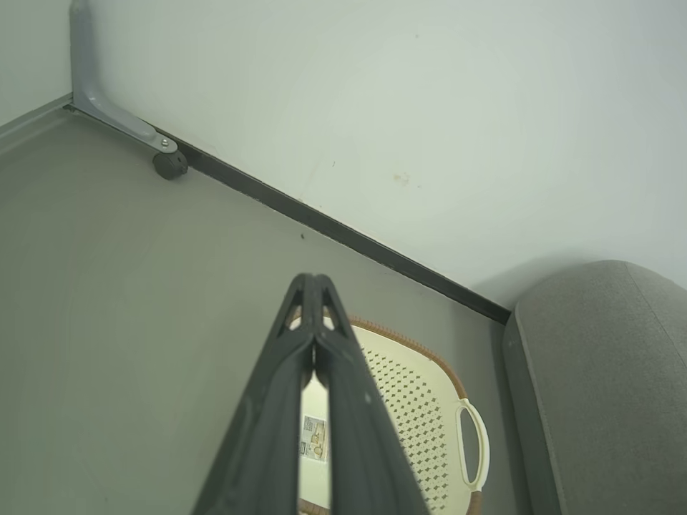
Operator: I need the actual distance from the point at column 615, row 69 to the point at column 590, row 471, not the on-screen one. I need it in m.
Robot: I'd say 0.583 m.
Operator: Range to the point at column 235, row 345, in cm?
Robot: Its depth is about 53.9 cm.
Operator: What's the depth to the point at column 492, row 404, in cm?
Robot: The camera is 73.8 cm from the point at column 492, row 404.
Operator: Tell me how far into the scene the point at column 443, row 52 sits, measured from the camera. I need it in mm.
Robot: The camera is 551 mm from the point at column 443, row 52.
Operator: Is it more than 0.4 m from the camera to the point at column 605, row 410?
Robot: Yes
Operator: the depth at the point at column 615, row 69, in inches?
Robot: Roughly 21.0 in.
